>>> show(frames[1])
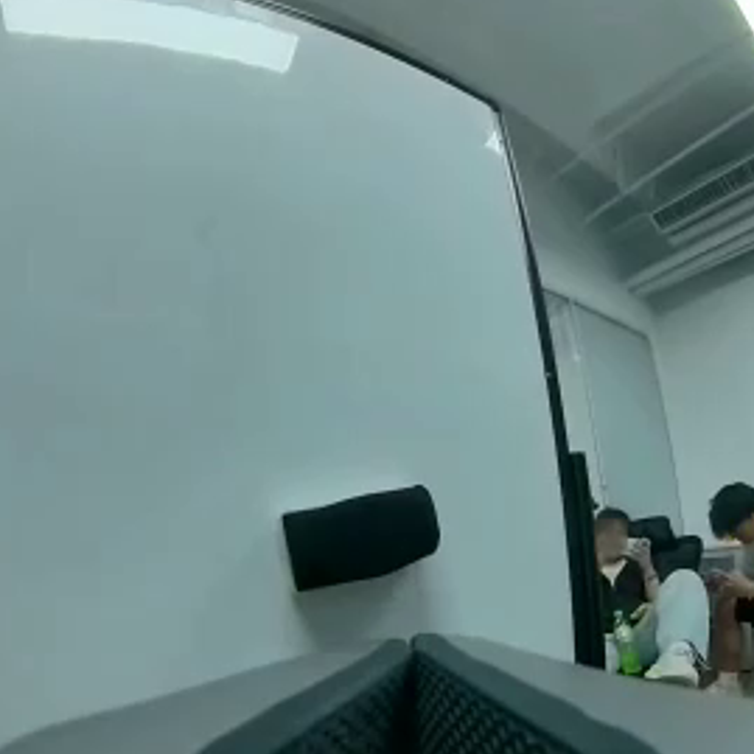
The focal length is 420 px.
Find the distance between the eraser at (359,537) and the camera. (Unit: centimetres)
27.0 cm
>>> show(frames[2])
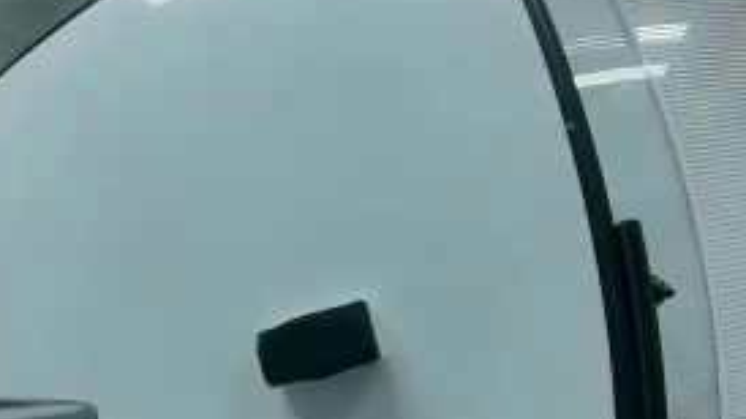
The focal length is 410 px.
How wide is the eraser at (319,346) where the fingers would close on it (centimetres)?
5.6 cm
